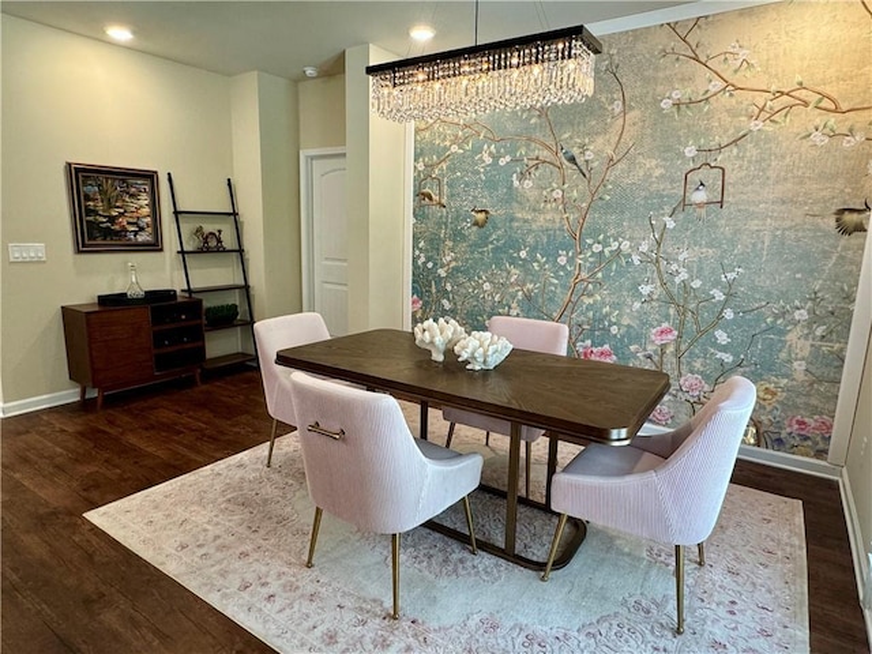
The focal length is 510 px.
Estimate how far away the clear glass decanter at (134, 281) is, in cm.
415.6
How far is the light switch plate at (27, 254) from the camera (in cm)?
361.7
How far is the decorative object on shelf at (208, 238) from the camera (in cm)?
473.0
